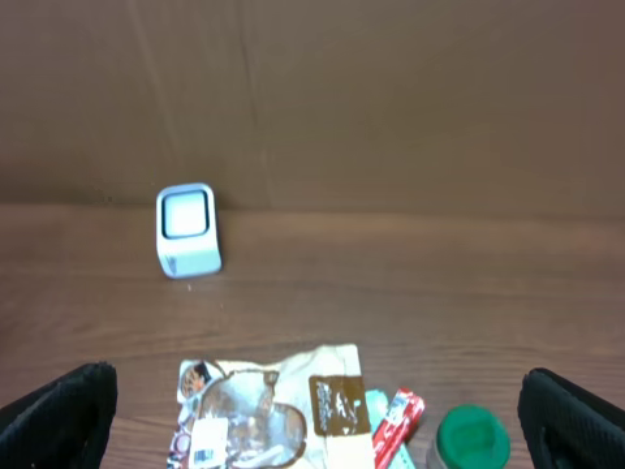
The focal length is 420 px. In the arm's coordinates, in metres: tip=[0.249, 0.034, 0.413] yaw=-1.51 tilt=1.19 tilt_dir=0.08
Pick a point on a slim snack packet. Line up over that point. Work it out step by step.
Slim snack packet: pixel (405, 412)
Spot straight below the gripper: below the image
Offset right in the image ~ 0.080 m
Offset up in the image ~ 0.138 m
Image right, in the arm's axes = (cos(yaw), sin(yaw)) = (cos(-1.51), sin(-1.51)) = (0.061, -0.998)
Image up, in the arm's axes = (-sin(yaw), cos(yaw)) = (0.998, 0.061)
Move = offset right * image right + offset up * image up = 0.080 * (0.061, -0.998) + 0.138 * (0.998, 0.061) = (0.143, -0.071) m
Goal = tip + move = (0.249, 0.034) + (0.143, -0.071) = (0.392, -0.037) m
Distance to move = sqrt(0.143**2 + (-0.071)**2) = 0.160 m
Lined up before the move (within 0.02 m)? 0.160 >= 0.02, so no
